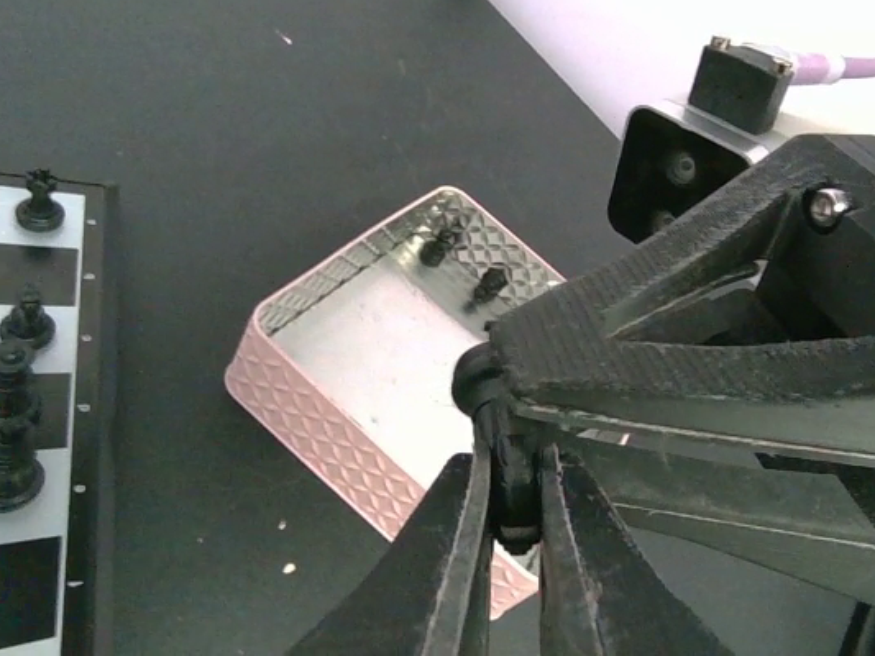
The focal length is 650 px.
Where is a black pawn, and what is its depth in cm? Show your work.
Location: (38, 214)
Edge pixels: (40, 169), (40, 232)
Size in the image = 232 - 169 = 63 px
Real size: about 2.8 cm
Depth = focal length * real size / size in the image = 650 * 2.8 / 63 = 28.9 cm
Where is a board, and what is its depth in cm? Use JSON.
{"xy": [48, 550], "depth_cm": 21.1}
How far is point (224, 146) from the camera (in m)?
0.39
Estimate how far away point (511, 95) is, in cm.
61.9
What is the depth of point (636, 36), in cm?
69.6
